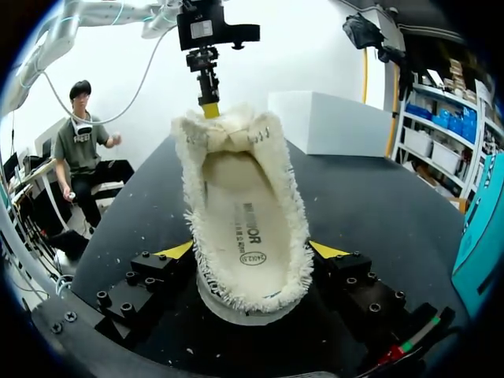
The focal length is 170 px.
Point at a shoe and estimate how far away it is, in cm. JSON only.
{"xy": [249, 255], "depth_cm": 11.1}
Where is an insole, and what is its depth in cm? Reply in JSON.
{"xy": [247, 224], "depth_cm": 13.5}
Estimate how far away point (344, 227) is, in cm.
15.6
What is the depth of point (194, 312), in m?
0.083
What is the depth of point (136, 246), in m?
0.126
